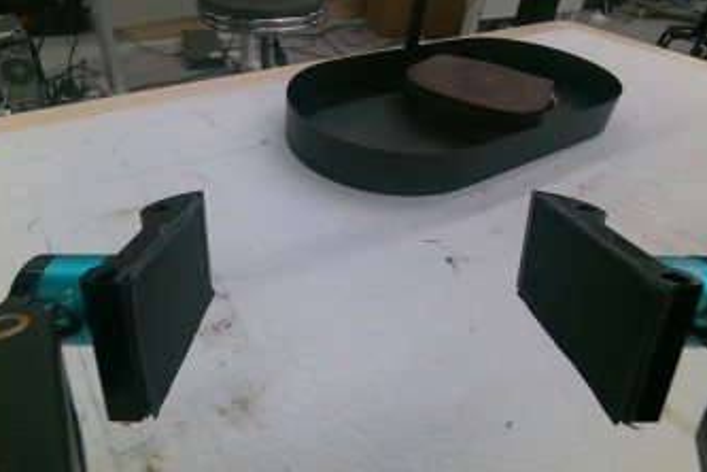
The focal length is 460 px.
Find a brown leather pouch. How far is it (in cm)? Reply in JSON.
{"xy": [472, 90], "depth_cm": 34.3}
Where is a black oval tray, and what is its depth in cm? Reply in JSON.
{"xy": [436, 158], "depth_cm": 26.5}
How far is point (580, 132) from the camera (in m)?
0.339
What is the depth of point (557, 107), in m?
0.396
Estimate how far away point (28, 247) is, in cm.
22.1
